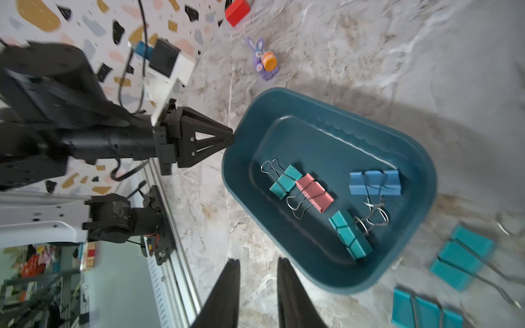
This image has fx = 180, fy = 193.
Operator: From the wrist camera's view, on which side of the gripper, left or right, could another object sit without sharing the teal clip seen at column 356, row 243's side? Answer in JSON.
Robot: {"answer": "left"}
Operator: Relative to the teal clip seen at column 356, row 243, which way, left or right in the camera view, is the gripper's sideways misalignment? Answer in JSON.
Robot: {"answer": "left"}
